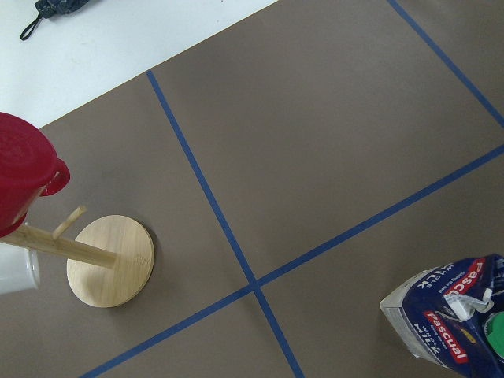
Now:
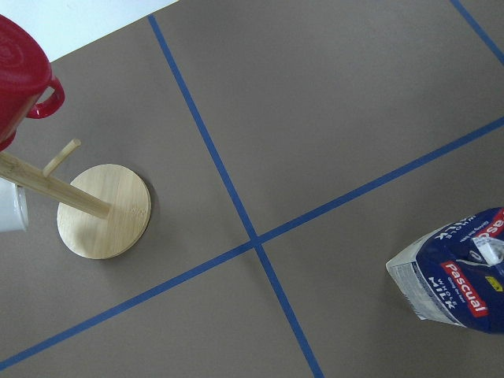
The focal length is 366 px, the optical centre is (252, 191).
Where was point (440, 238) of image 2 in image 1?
[422, 286]
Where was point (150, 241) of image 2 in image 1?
[155, 288]
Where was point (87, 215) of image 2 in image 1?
[95, 266]
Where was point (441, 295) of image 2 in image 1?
[426, 341]
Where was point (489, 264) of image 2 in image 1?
[460, 319]
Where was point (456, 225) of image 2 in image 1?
[436, 274]
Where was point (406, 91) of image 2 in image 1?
[391, 134]
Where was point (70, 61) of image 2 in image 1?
[75, 117]
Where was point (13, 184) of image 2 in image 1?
[26, 249]
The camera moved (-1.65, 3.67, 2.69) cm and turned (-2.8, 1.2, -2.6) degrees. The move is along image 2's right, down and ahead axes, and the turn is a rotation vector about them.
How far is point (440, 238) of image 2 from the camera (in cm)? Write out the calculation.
Match in image 1: (422, 286)
Lens distortion: small
With the camera's turn undone = (422, 286) rotated by (2.8, -1.2, 2.6) degrees = (407, 274)
Parallax in y = 274 - 238 = 36 px
Pixels from centre = 274 - 191 = 83 px
Depth = (focal length * move down - pixels from centre * move ahead) / parallax = (366 * 3.67 - 83 * 2.69) / 36 = (1343.22 - 223.27) / 36 = 1119.95 / 36 = 31.1 cm
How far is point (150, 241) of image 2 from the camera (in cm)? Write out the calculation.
Match in image 1: (155, 288)
Lens distortion: small
With the camera's turn undone = (155, 288) rotated by (2.8, -1.2, 2.6) degrees = (144, 265)
Parallax in y = 265 - 241 = 24 px
Pixels from centre = 265 - 191 = 74 px
Depth = (focal length * move down - pixels from centre * move ahead) / parallax = (366 * 3.67 - 74 * 2.69) / 24 = (1343.22 - 199.06) / 24 = 1144.16 / 24 = 47.7 cm
